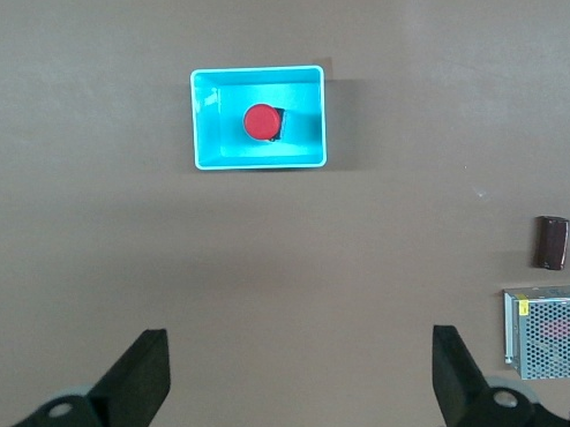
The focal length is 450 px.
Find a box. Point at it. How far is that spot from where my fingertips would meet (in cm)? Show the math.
Where the fingertips would meet: at (303, 338), depth ≈ 16.4 cm
Box: at (260, 158), depth ≈ 54.6 cm
Forward = object depth - fingertip depth = 54.6 - 16.4 = 38.2 cm
Right of the fingertips ≈ -7.6 cm
Down from the fingertips ≈ -7.5 cm
Distance = √(forward² + right² + down²) = √(38.2² + (-7.6)² + (-7.5)²) = 39.7 cm
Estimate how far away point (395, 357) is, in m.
0.575
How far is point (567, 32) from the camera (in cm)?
53.5
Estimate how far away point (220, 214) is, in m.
0.566
